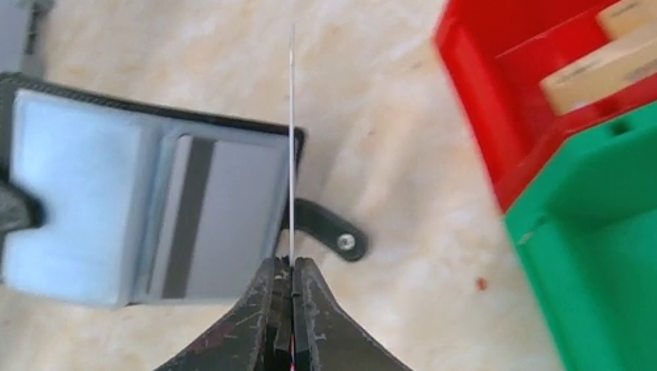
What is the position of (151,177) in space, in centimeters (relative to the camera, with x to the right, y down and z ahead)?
(-8.3, -0.4, 26.3)

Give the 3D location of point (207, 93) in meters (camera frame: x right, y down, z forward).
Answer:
(-0.101, -0.076, 0.468)

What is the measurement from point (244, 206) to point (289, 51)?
0.596ft

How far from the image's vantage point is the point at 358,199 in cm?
35.3

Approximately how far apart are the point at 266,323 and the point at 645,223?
0.23 metres

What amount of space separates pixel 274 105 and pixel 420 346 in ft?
0.69

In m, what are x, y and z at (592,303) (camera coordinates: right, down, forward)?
(0.103, 0.046, 0.224)

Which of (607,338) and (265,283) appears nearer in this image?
(265,283)

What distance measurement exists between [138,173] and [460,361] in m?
0.18

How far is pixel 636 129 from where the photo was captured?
0.21 m

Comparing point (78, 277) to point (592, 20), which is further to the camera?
point (592, 20)

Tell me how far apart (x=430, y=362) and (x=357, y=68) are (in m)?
0.20

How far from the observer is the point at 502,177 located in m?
0.27

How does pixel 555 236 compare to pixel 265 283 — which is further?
pixel 555 236

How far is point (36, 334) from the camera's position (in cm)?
46.7

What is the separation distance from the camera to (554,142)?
0.23m

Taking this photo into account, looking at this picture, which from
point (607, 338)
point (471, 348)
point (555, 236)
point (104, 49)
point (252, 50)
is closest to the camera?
point (607, 338)

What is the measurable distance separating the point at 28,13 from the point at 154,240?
1.724 feet

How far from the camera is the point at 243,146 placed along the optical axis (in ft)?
0.93

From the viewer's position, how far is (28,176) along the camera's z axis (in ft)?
0.83

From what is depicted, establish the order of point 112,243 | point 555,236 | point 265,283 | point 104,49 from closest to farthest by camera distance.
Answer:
point 265,283 < point 555,236 < point 112,243 < point 104,49

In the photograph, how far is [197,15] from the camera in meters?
0.52

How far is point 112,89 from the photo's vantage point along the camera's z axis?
546 millimetres
